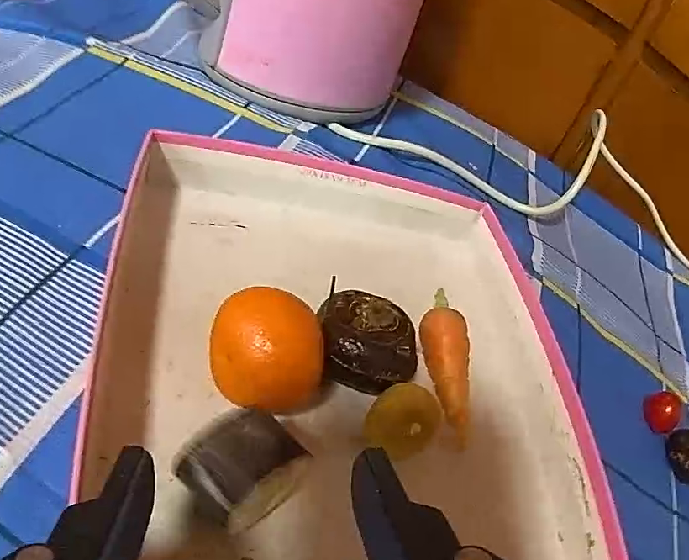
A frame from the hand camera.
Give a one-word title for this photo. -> Produce
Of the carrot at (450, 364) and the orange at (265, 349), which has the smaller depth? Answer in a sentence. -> For the carrot at (450, 364) versus the orange at (265, 349), closer to the camera is the orange.
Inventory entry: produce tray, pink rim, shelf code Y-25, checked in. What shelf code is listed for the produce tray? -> Shelf code Y-25
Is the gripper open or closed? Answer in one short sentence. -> The gripper is open.
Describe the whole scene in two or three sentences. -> A shallow pale box with a pink rim sits on a blue checked tablecloth, holding an orange, a carrot, a dark brown round item, a small yellowish-brown round item and a blurry dark piece with a pale end. Two black gripper fingers reach in from the bottom of the view. Behind the box are the base of a pink appliance and a white cord, and a small red round item and a dark one lie on the cloth at the right.
